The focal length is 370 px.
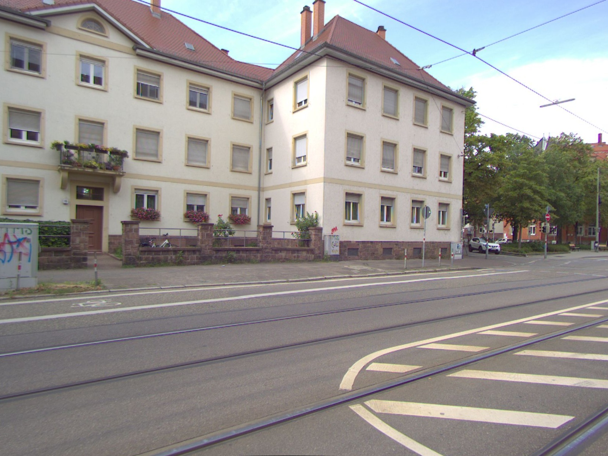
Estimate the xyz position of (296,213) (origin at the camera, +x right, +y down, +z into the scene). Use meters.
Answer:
(-0.42, -0.73, 19.86)

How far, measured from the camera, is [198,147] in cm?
2124

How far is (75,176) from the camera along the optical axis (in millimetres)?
17432

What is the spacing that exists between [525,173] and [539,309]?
38.3 meters

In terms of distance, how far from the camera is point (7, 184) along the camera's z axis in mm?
16051

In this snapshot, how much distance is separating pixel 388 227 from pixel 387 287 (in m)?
11.6

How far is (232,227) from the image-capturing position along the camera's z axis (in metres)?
22.4

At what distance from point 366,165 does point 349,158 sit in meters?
1.11

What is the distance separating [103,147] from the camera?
56.2 feet

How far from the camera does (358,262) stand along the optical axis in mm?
17670

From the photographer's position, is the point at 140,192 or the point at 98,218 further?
the point at 140,192

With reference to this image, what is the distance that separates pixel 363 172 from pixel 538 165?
29.9 m

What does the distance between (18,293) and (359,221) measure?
609 inches

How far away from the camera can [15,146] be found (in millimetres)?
16086

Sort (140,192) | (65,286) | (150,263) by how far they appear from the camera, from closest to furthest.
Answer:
(65,286) < (150,263) < (140,192)

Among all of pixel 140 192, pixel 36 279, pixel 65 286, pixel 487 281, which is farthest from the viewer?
pixel 140 192

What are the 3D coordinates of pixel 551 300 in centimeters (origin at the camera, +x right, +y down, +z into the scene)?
(609, 170, 942)

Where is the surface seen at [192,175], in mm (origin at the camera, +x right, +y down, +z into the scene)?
(-6267, -2853, 20891)

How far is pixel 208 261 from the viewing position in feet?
49.5

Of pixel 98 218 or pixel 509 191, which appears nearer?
pixel 98 218

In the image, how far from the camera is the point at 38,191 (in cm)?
1659

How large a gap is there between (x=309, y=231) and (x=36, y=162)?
1291 cm

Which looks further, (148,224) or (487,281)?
(148,224)
